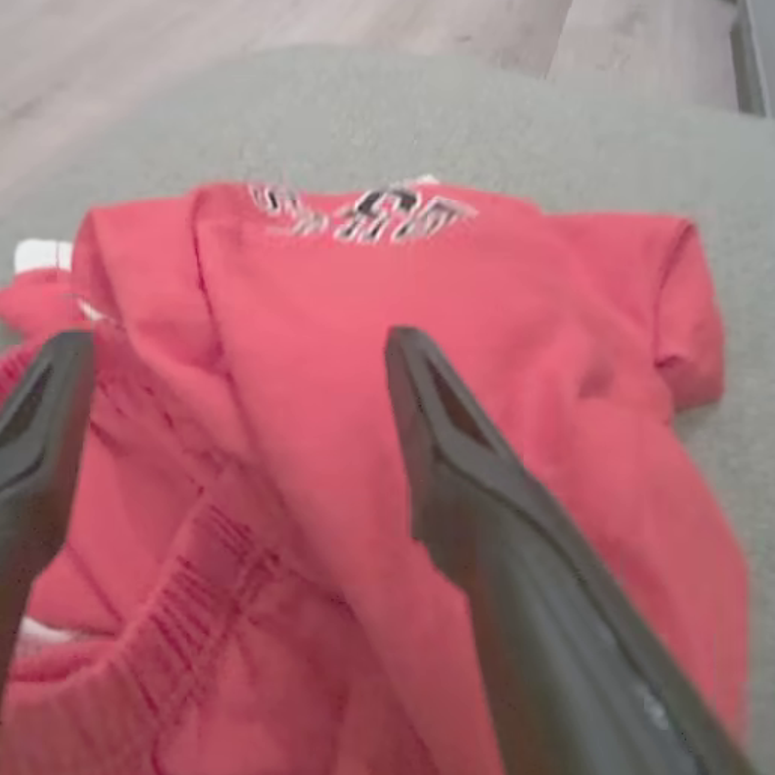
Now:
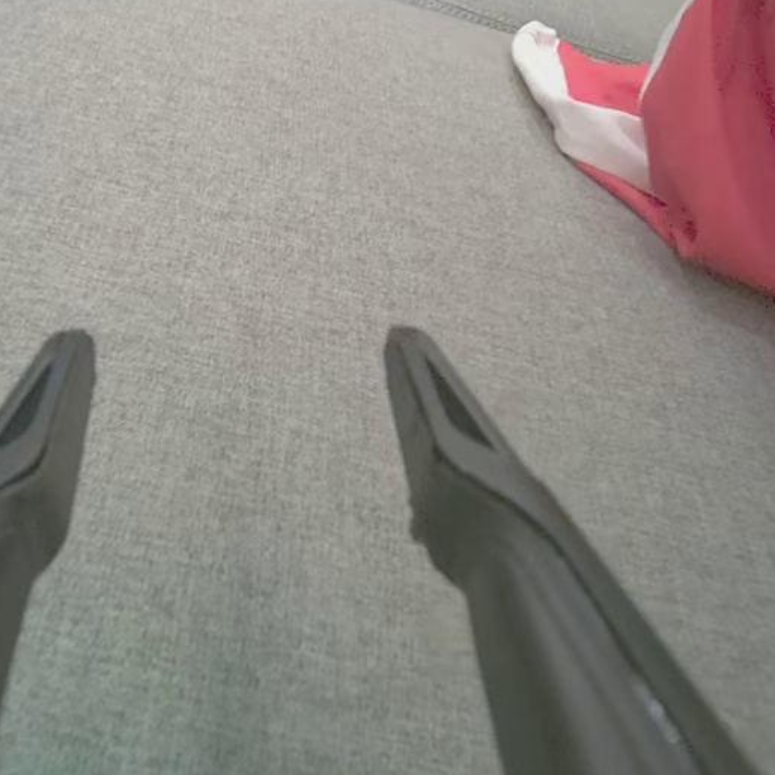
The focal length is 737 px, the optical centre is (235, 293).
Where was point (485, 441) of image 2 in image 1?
on the gripper
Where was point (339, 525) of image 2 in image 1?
out of view
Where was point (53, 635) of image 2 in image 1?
out of view
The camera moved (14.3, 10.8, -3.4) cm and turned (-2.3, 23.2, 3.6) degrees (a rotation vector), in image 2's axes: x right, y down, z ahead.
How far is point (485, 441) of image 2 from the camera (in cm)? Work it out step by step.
In image 1: it moves with the camera, so can't triangulate
Depth by eye ~ 8.4 cm
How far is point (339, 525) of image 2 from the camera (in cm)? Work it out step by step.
In image 1: out of view, so can't triangulate
Depth by eye ~ 14.4 cm
